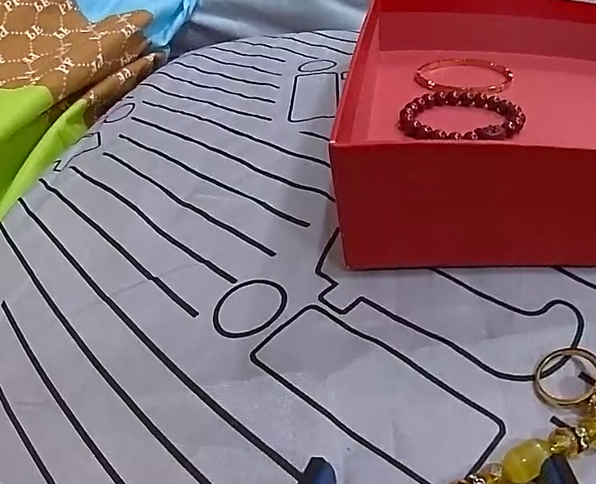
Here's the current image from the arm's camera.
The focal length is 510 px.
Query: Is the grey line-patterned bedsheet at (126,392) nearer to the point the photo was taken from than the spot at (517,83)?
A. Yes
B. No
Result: A.
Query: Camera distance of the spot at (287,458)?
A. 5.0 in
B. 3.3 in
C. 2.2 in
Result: A.
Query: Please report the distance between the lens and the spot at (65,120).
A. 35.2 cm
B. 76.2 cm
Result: A.
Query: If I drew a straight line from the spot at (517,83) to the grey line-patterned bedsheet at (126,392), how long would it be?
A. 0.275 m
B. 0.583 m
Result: A.
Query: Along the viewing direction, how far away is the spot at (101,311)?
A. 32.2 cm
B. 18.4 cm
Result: B.
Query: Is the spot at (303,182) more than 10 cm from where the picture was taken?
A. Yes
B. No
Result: A.
